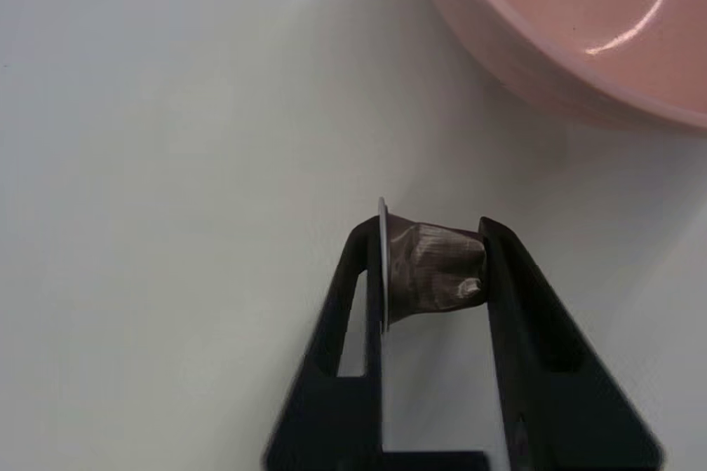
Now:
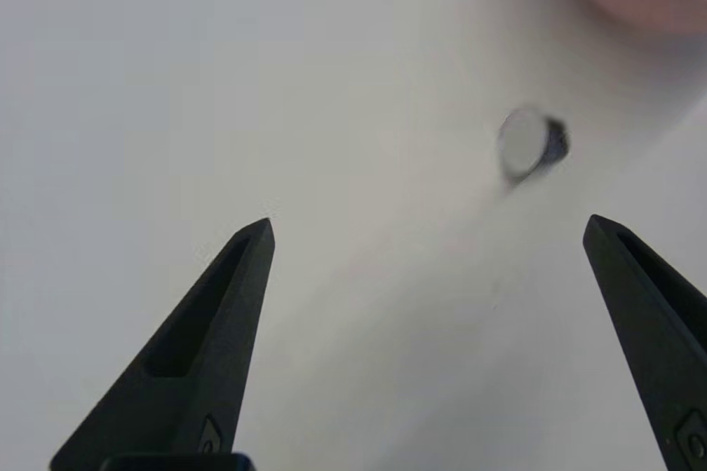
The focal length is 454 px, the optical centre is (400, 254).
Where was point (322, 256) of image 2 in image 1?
out of view
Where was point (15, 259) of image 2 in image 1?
out of view
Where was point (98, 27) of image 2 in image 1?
out of view
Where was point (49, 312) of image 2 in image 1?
out of view
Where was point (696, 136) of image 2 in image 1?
[705, 265]
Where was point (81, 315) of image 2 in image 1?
out of view
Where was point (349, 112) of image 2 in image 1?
[121, 325]
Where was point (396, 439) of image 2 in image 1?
out of view
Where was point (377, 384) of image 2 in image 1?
out of view
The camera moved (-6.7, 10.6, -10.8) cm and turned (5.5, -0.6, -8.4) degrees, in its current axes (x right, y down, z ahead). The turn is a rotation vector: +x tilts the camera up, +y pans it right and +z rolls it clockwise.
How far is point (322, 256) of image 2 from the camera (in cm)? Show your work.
In image 1: out of view, so can't triangulate
Depth by eye: about 25.1 cm
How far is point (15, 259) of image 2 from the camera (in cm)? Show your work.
In image 1: out of view, so can't triangulate
Depth by eye: about 24.2 cm
